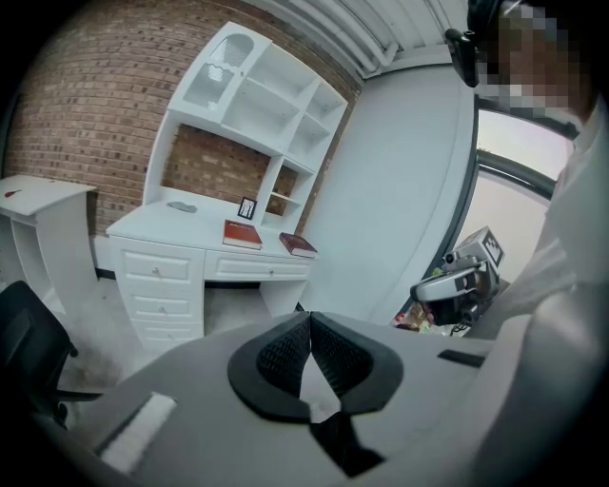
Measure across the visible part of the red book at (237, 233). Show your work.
Physical size ~ 16.6 cm
Edges: (223, 231), (259, 237)
Size in pixels = sqrt((259 - 223)**2 + (237 - 231)**2) = 36 px
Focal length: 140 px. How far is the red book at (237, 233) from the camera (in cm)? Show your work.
Depth = focal length * physical size / size in pixels = 140 * 16.6 / 36 = 64.6 cm
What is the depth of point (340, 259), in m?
1.14
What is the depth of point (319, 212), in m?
1.40
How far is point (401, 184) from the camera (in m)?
0.83
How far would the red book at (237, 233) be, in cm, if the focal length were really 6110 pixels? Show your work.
Depth = focal length * physical size / size in pixels = 6110 * 16.6 / 36 = 2817.4 cm
